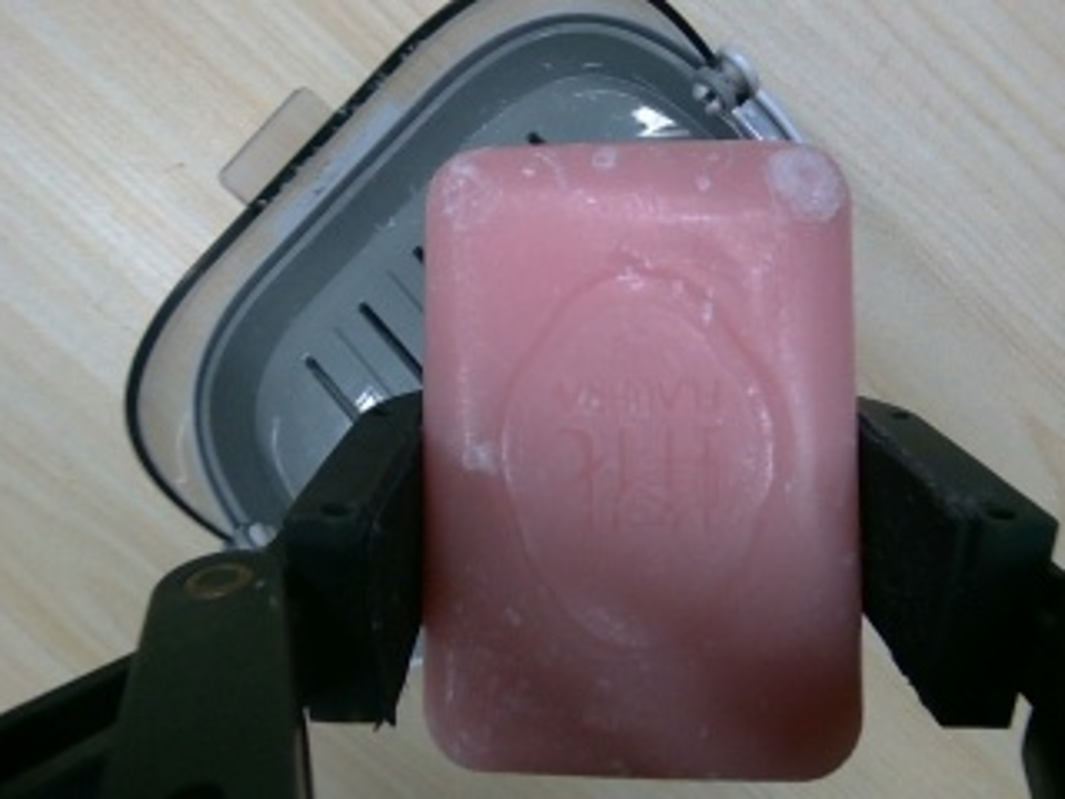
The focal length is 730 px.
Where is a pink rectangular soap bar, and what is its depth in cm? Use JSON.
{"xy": [640, 610], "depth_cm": 8.2}
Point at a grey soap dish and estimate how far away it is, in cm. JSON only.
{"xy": [281, 341], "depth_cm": 15.4}
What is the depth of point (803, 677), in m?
0.08
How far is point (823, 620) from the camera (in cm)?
8.2
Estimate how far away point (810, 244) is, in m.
0.08
